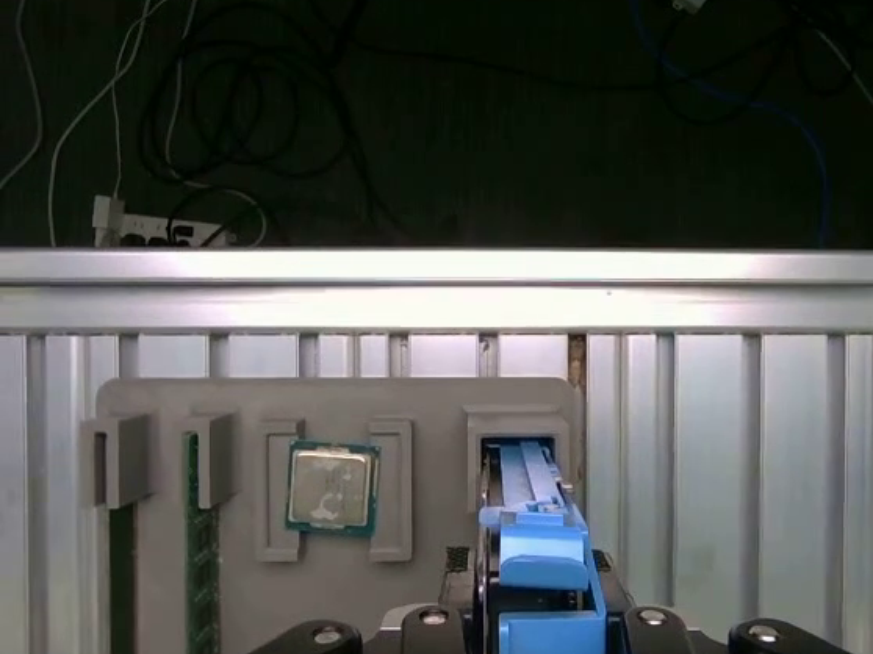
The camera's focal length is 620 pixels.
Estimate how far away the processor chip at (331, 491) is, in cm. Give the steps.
Real size ≈ 3.6 cm
Edges: (328, 531), (335, 445)
Apparent size = √((335 - 328)² + (531 - 445)²) = 86 px
Distance from the camera = focal length × real size / apparent size = 620 × 3.6 / 86 = 26.0 cm
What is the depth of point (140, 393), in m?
0.260
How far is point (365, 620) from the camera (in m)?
0.264
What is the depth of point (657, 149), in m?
1.100
